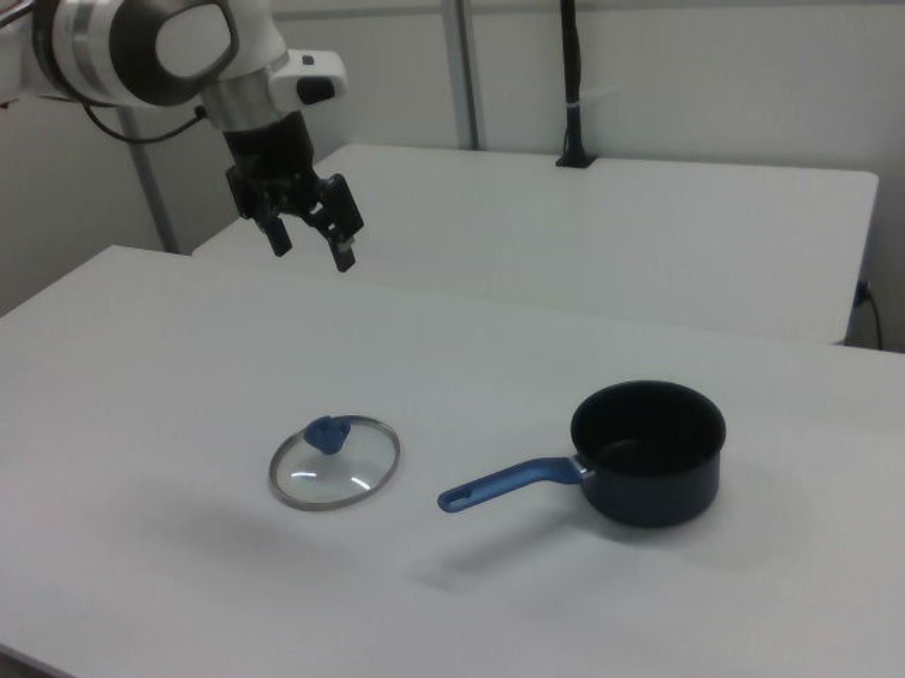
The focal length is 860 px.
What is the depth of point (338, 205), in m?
0.809
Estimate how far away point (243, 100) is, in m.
0.744
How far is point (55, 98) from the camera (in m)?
0.716
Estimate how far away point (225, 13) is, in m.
0.680
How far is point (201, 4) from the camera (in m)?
0.656
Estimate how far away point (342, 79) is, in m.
0.763
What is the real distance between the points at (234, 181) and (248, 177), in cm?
7.1
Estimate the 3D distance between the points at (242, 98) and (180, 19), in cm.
10.6
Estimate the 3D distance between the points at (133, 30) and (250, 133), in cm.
17.3
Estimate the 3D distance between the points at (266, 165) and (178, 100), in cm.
12.3
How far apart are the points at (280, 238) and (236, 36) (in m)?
0.251
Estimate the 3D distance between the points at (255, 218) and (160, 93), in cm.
25.0
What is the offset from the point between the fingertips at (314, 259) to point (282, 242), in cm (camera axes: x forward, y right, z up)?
1.6, -3.7, 2.0
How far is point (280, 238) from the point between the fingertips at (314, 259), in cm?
4.7
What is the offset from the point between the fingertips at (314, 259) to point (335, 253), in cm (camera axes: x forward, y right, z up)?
-4.8, 2.9, 0.1
